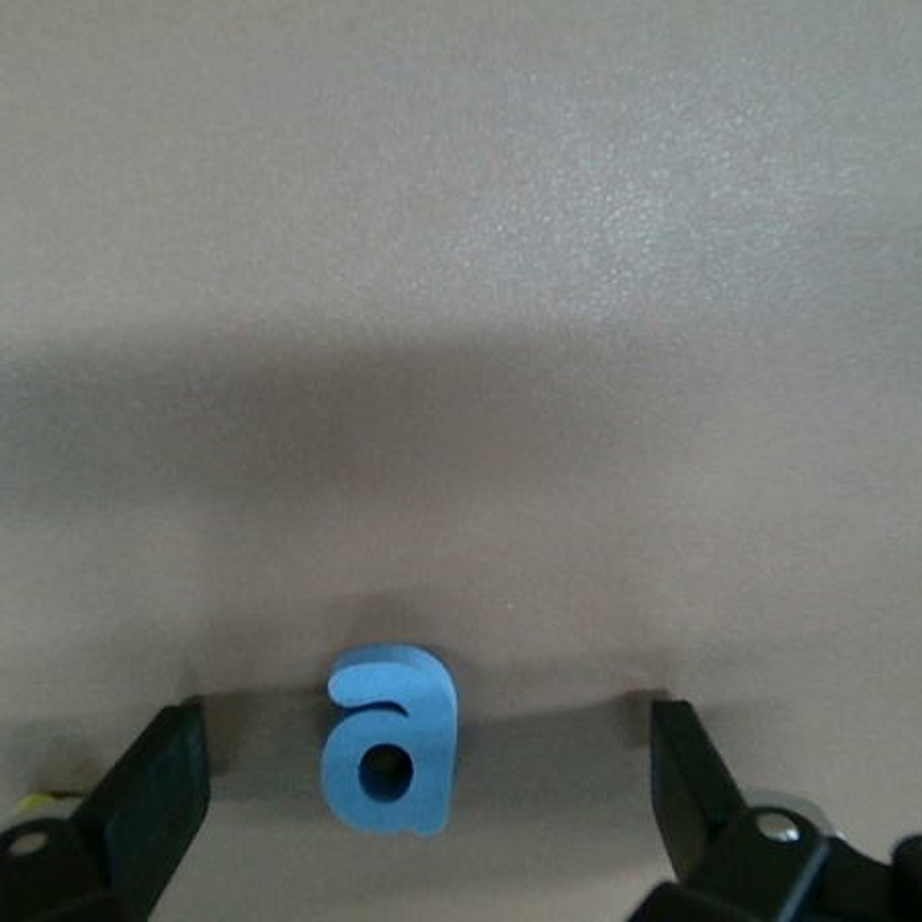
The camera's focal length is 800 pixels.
I'm about to grab the small blue foam letter. How wide is it? -> approximately 0.9 in
How much does the small blue foam letter measure along its longest side? -> approximately 1.4 in
